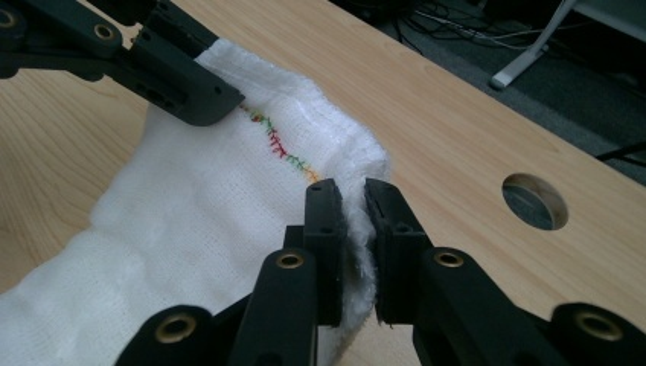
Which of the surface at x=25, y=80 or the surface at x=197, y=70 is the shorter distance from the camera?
The nearer one is the surface at x=197, y=70.
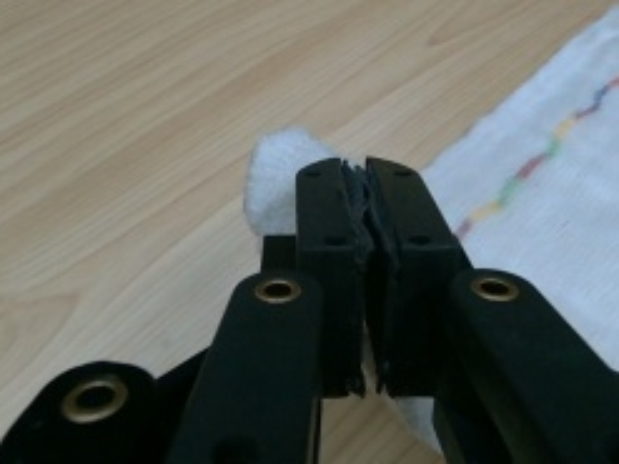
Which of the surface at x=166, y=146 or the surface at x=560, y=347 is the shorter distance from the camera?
The nearer one is the surface at x=560, y=347.
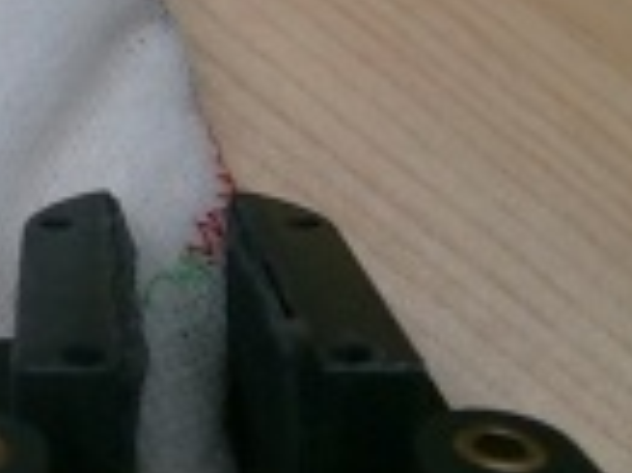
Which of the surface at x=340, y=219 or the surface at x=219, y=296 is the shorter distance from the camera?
The nearer one is the surface at x=219, y=296.
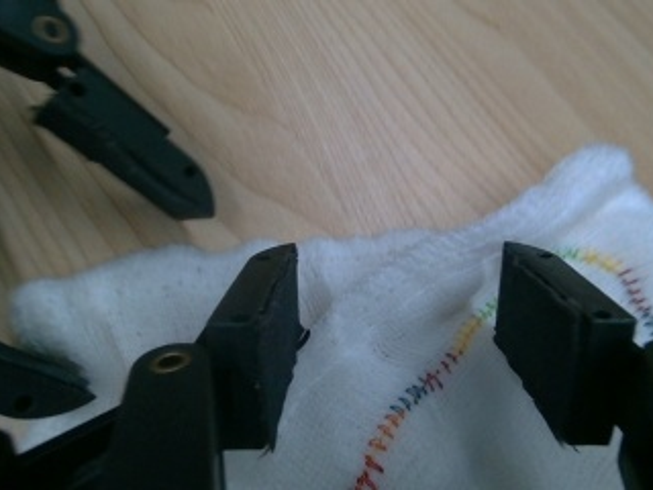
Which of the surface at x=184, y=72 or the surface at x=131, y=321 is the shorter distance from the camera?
The nearer one is the surface at x=131, y=321.
